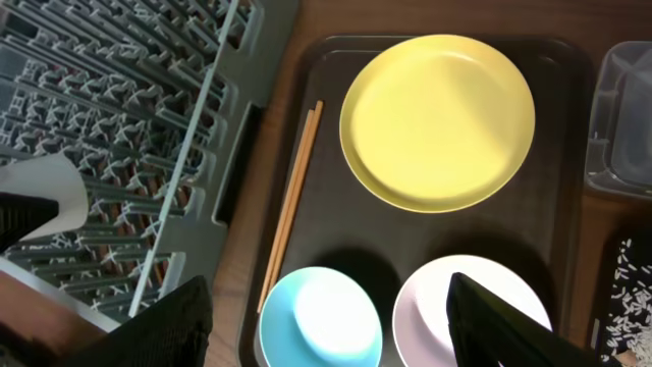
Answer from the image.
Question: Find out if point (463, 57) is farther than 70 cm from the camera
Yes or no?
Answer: no

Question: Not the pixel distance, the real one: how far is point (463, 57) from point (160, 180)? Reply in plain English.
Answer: About 39.5 cm, straight-line.

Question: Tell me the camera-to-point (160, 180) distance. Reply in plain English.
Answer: Looks like 43.6 cm.

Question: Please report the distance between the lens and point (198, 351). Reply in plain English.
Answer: I'd estimate 8.9 cm.

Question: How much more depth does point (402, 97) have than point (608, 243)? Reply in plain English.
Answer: I'd say 7.7 cm.

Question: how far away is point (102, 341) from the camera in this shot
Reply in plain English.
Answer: It's roughly 6.3 cm from the lens.

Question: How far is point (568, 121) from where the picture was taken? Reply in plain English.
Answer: Point (568, 121) sits about 31.0 cm away.

